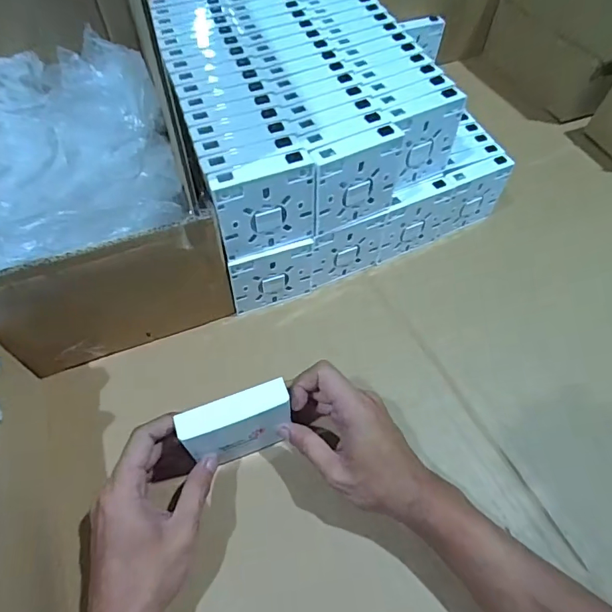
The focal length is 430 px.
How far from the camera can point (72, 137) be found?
397 mm

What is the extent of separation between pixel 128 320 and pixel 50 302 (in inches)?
2.92

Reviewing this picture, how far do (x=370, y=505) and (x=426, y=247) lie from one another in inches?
12.88

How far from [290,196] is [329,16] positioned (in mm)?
256

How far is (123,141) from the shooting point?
40.8 cm

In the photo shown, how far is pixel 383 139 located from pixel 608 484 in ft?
1.19

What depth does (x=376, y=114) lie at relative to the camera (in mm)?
385

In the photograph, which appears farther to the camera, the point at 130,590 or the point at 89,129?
the point at 89,129

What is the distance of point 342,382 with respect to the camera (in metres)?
0.34

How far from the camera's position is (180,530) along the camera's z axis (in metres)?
0.31

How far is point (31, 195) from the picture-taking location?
0.34 m

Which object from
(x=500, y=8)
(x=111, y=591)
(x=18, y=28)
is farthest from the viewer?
(x=500, y=8)

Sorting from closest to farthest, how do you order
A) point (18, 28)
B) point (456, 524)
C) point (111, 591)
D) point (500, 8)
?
1. point (111, 591)
2. point (456, 524)
3. point (18, 28)
4. point (500, 8)

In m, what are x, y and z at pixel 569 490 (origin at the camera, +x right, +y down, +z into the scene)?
(0.232, 0.162, 0.381)

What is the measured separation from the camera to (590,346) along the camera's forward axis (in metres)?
0.51

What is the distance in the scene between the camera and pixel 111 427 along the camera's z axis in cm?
40.5

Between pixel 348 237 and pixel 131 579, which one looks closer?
pixel 131 579

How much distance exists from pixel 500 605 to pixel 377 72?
1.500 ft

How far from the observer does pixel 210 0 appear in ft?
1.61

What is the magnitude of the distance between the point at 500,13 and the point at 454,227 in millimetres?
438

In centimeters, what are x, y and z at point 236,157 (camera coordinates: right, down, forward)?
(-5.6, -12.1, 35.2)

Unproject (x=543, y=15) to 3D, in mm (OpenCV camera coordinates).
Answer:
(355, -434, 647)

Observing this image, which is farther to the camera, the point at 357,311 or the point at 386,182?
the point at 357,311
